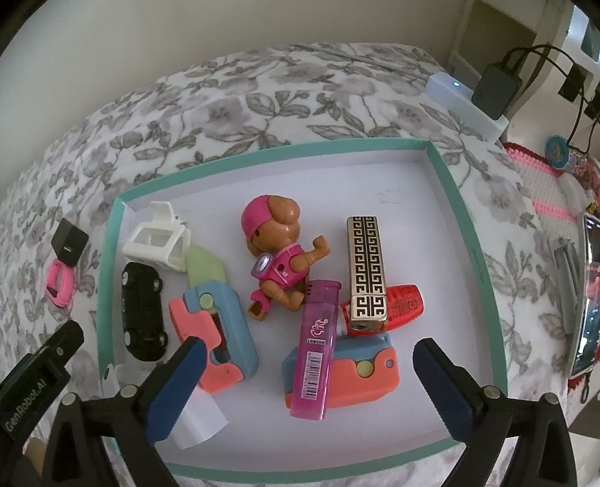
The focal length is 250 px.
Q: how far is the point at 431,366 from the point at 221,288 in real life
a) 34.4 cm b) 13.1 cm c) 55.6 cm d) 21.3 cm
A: b)
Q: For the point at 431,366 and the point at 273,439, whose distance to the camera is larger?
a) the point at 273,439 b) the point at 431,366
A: a)
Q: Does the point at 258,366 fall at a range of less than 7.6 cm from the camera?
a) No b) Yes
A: a)
